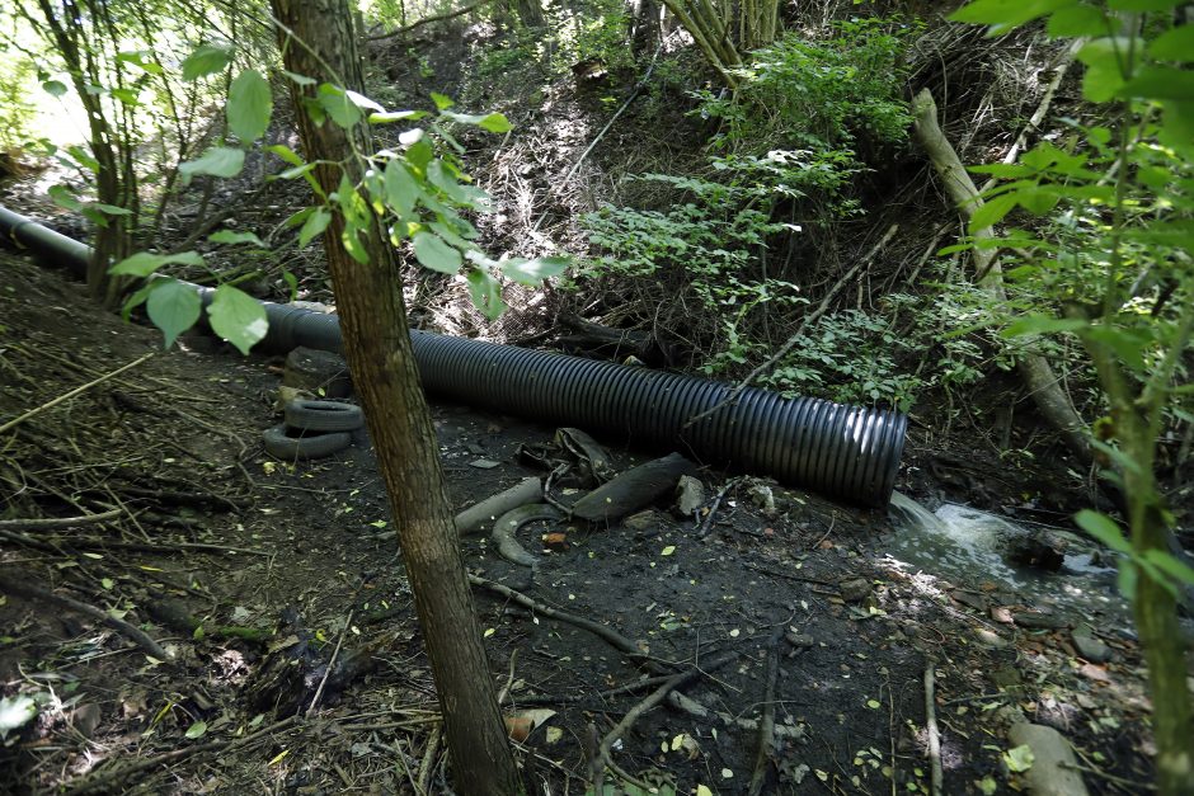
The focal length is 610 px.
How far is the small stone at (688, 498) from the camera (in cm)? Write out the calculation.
Opposite edges: (690, 475), (690, 516)
Actual span ≈ 24.7 cm
Span in the image = 516 - 475 = 41 px
Distance from the camera = focal length × actual span / span in the image = 610 × 24.7 / 41 = 367.5 cm
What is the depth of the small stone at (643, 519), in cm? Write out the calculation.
Opposite edges: (625, 527), (658, 515)
Actual span ≈ 20.7 cm
Span in the image = √((658 - 625)² + (527 - 515)²) = 35 px
Distance from the camera = focal length × actual span / span in the image = 610 × 20.7 / 35 = 360.8 cm
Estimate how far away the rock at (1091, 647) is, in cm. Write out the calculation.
Opposite edges: (1071, 630), (1108, 661)
Actual span ≈ 19.8 cm
Span in the image = √((1108 - 1071)² + (661 - 630)²) = 48 px
Distance from the camera = focal length × actual span / span in the image = 610 × 19.8 / 48 = 251.6 cm
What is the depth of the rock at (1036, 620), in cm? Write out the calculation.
Opposite edges: (1012, 618), (1067, 624)
Actual span ≈ 24.8 cm
Span in the image = √((1067 - 1012)² + (624 - 618)²) = 55 px
Distance from the camera = focal length × actual span / span in the image = 610 × 24.8 / 55 = 275.1 cm
